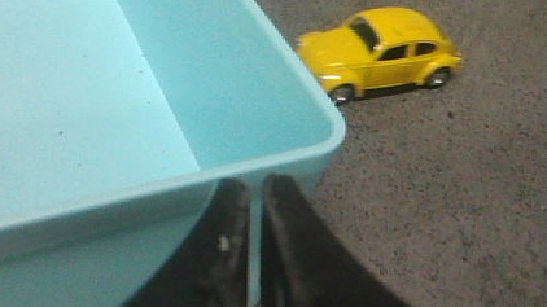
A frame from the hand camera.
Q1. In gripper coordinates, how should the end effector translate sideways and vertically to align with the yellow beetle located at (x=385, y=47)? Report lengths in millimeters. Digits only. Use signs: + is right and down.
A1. [76, 38]

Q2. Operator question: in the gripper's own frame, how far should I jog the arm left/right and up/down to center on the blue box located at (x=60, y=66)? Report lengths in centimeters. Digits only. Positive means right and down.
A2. [-9.9, 4.3]

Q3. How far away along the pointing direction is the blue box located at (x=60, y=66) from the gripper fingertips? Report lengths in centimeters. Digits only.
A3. 22.0

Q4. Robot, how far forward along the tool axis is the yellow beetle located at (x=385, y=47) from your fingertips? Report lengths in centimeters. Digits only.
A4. 23.6

